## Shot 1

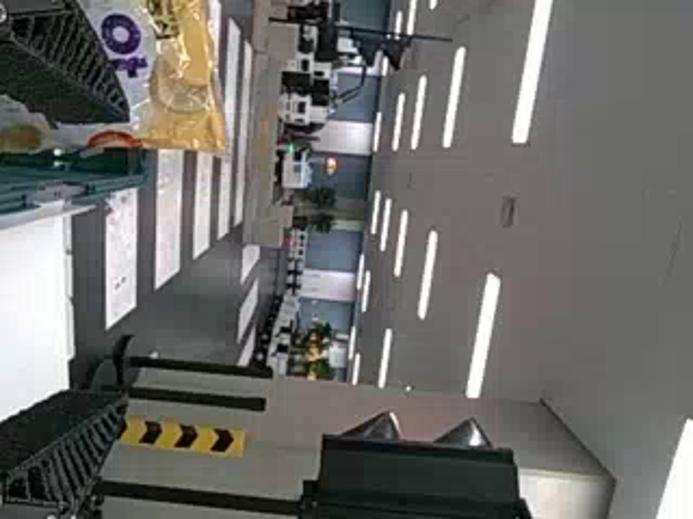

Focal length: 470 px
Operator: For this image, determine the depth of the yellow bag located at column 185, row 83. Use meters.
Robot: 0.37
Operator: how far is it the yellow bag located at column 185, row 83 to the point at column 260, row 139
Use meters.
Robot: 6.85
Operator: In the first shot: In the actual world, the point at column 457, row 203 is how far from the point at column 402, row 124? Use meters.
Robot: 4.90
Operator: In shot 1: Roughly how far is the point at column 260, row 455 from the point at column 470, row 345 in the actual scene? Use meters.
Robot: 2.87
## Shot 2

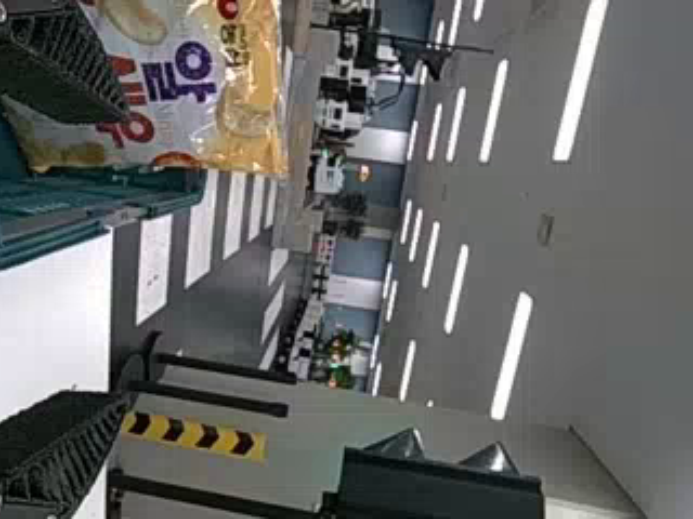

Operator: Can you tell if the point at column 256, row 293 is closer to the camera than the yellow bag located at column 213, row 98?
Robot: Nope.
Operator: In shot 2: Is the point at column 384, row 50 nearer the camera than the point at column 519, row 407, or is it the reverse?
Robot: point at column 519, row 407
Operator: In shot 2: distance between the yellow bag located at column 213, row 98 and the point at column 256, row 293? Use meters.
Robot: 5.75
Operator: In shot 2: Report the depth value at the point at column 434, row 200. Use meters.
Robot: 9.28
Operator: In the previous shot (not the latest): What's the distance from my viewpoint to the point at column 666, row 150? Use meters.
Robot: 2.39
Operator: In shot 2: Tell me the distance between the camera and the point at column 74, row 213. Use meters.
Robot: 0.28
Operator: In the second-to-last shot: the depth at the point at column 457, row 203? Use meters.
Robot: 5.67
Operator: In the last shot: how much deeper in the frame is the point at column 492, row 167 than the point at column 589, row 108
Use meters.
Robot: 2.21
